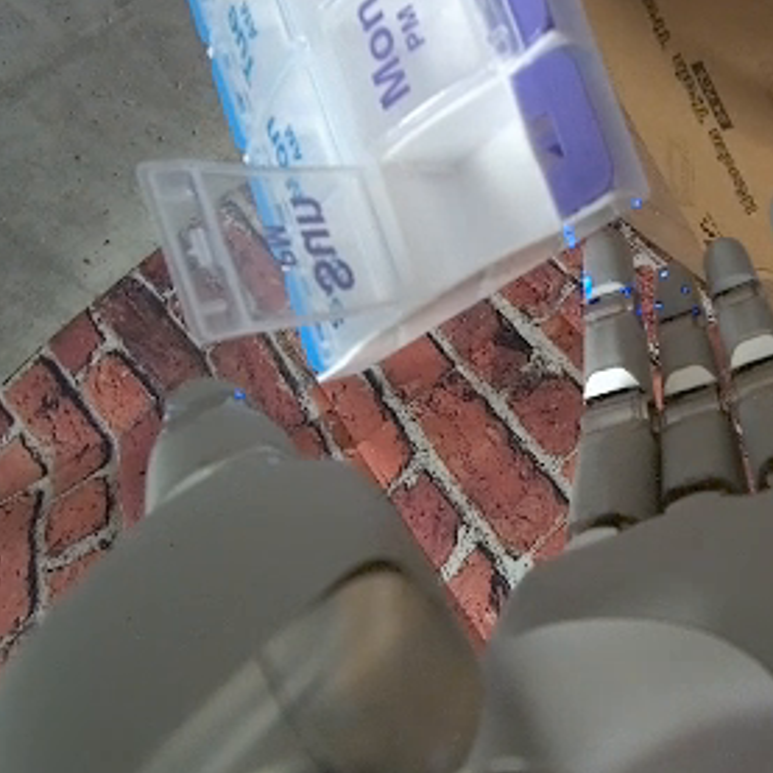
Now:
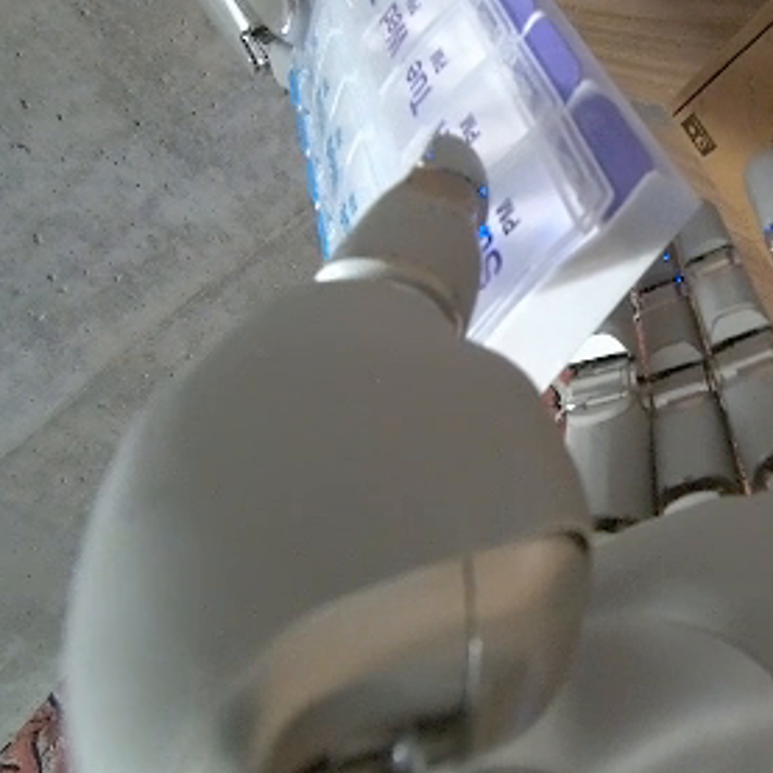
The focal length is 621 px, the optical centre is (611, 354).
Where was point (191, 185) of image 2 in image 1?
out of view
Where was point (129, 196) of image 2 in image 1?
out of view
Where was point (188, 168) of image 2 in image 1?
out of view
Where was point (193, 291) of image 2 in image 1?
out of view
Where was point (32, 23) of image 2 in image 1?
out of view
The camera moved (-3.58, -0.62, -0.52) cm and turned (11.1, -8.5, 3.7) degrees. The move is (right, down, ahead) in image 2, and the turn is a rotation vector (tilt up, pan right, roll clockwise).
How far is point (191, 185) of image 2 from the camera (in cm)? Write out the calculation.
Same point in image 1: out of view, so can't triangulate
Depth by eye ≈ 75.5 cm
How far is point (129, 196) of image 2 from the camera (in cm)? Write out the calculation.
Same point in image 1: out of view, so can't triangulate
Depth by eye ≈ 72.3 cm
